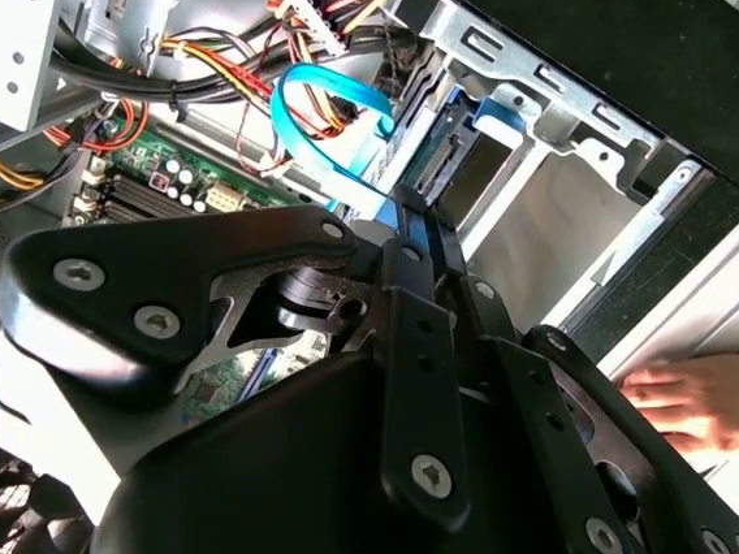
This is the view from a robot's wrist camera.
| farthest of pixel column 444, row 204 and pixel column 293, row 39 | Pixel column 293, row 39. |
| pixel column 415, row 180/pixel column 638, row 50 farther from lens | Pixel column 415, row 180. |
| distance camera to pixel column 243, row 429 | 7 centimeters. |
